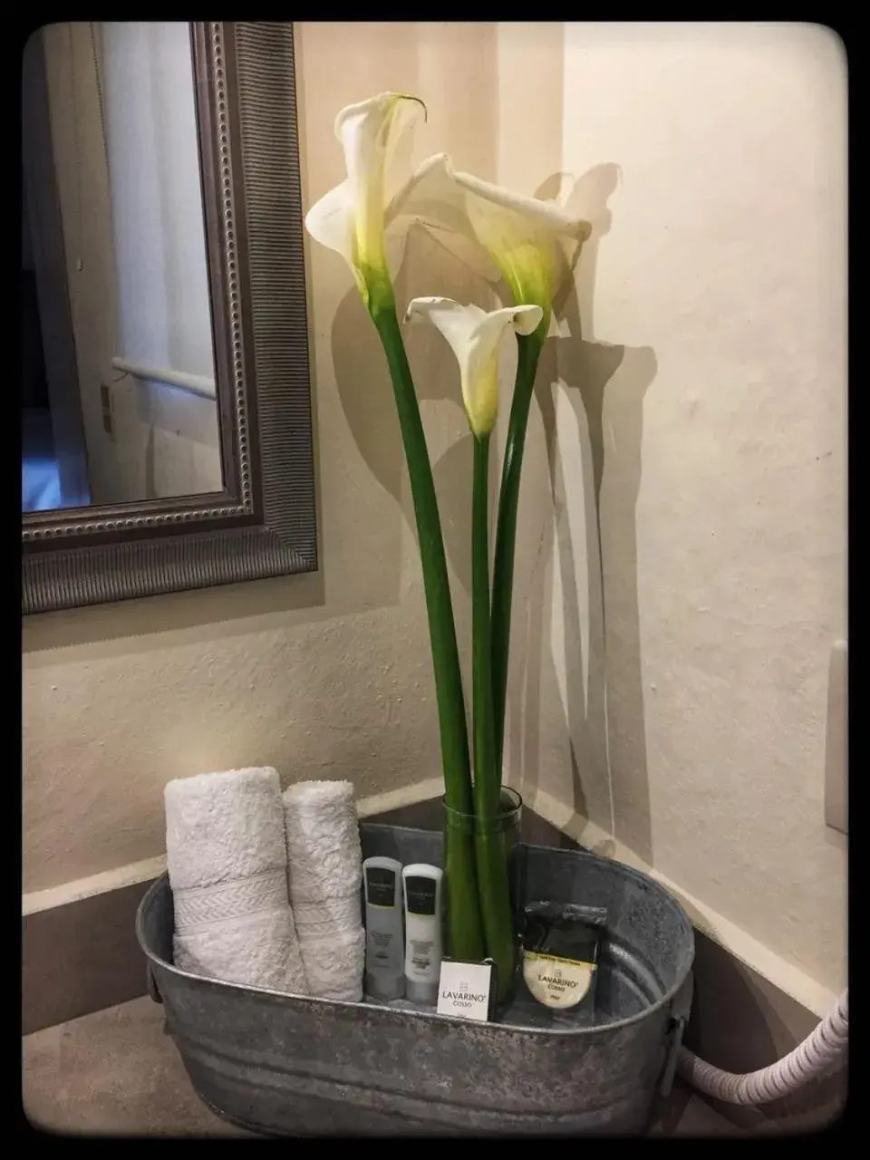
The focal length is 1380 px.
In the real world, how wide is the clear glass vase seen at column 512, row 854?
0.059 m
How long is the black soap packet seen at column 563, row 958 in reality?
0.099 m
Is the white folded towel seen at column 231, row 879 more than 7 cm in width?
yes
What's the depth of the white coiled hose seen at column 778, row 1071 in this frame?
1.026 m
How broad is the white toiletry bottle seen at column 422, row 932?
0.029 m
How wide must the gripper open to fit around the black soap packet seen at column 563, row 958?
0.063 m
